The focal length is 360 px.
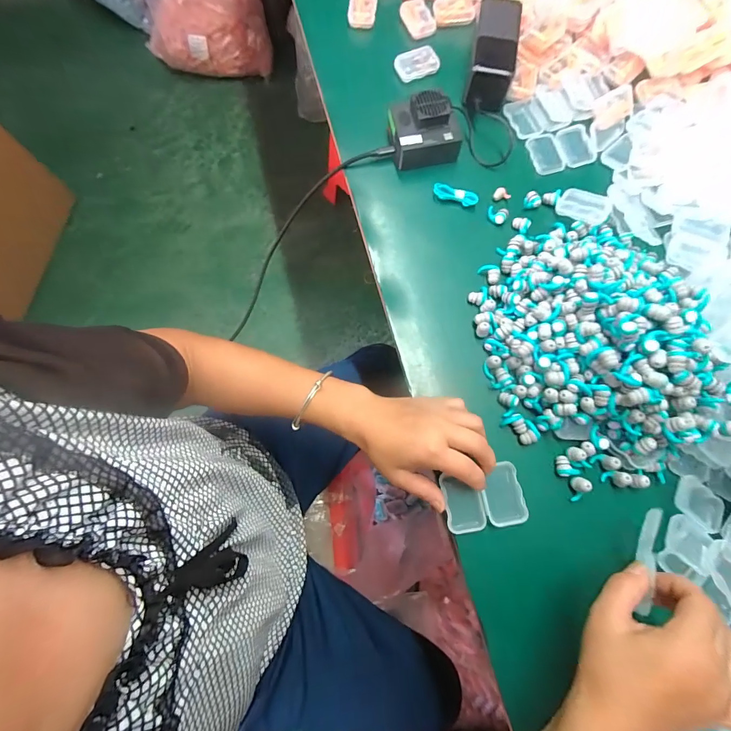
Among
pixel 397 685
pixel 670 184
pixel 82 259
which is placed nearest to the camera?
pixel 670 184

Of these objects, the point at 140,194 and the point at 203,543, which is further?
the point at 140,194

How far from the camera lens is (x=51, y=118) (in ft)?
4.959

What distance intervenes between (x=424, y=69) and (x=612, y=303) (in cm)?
39.5

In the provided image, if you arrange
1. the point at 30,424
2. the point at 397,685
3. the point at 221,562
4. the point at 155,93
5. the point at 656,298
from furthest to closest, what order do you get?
the point at 155,93 > the point at 397,685 > the point at 656,298 > the point at 221,562 > the point at 30,424

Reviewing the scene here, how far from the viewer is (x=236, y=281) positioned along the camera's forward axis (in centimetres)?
119.2

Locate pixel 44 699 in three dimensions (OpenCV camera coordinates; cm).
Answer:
(-13.8, 14.4, 15.7)

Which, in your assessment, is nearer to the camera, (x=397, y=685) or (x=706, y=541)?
(x=706, y=541)

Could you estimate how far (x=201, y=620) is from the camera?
0.259 metres

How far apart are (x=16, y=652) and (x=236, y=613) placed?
16.4cm

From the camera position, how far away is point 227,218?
1.262m

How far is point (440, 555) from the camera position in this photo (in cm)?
81.1

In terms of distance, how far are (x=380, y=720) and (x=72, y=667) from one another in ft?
1.576

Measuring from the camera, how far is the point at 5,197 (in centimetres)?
115.0

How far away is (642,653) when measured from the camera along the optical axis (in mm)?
240

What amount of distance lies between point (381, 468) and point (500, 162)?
1.304 feet

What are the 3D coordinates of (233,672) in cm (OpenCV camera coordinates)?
(-10.0, 23.3, 27.7)

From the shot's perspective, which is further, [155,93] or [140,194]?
[155,93]

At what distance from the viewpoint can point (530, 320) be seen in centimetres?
37.5

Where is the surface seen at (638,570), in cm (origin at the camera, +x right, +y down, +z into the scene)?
(21.1, 15.8, 28.2)

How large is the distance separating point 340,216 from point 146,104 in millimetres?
979

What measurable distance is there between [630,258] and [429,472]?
0.298m

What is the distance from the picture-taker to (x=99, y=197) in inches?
52.43
